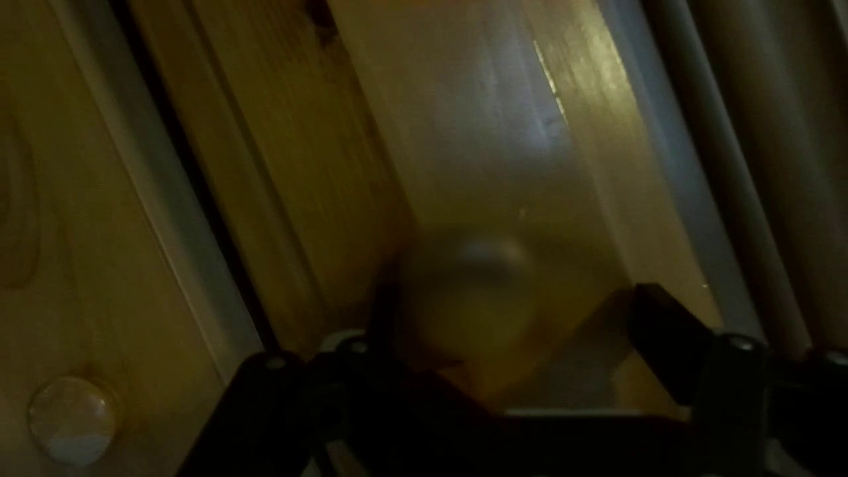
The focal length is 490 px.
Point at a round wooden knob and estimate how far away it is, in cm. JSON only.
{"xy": [71, 416], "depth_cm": 23.1}
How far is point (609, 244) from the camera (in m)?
0.153
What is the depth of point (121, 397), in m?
0.243
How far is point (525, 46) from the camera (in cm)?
14.8
